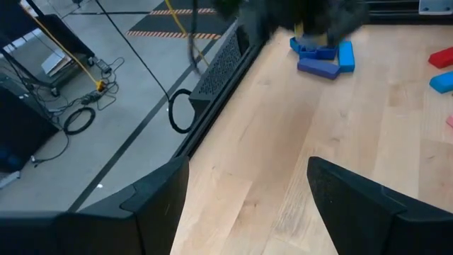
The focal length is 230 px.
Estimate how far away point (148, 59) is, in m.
2.360
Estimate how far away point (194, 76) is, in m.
1.983
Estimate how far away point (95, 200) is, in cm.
142.8
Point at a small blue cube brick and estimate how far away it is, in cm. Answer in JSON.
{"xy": [318, 67], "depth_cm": 41.6}
